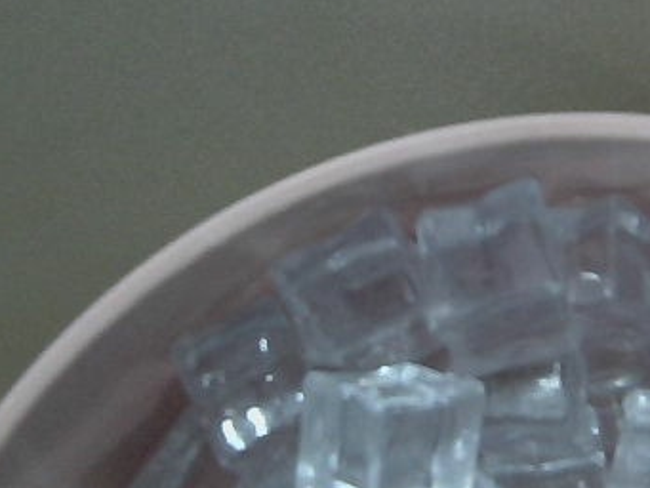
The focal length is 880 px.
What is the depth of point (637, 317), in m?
0.151
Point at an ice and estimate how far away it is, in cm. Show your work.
Pixel: (389, 441)
Endpoints: (300, 446), (475, 464)
Apparent size = √((475 − 300)² + (464 − 446)²) = 176 px
Real size ≈ 3.0 cm
Depth = focal length × real size / apparent size = 880 × 3.0 / 176 = 15.0 cm
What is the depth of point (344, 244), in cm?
14.0
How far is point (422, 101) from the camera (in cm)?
21.6
